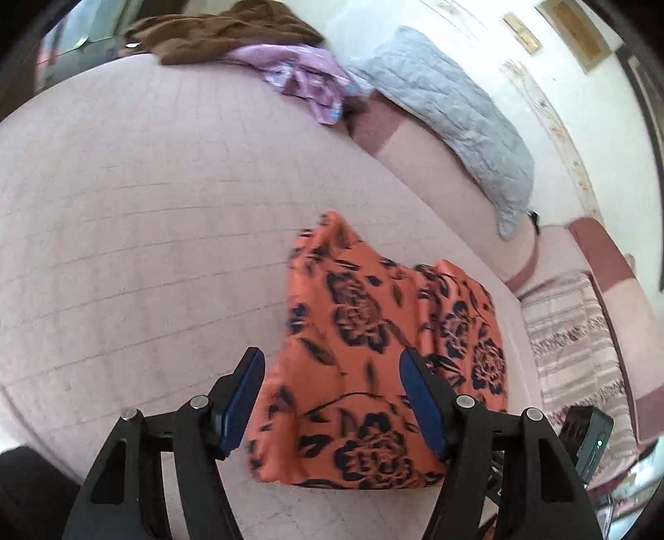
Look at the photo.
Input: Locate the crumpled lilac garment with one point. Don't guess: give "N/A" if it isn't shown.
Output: column 307, row 79
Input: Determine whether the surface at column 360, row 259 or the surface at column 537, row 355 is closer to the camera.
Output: the surface at column 360, row 259
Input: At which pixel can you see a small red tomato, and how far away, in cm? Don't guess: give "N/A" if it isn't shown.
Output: N/A
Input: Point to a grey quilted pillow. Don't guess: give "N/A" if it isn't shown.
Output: column 448, row 104
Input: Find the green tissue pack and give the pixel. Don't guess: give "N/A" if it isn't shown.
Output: N/A
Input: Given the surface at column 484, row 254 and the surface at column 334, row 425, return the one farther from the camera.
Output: the surface at column 484, row 254
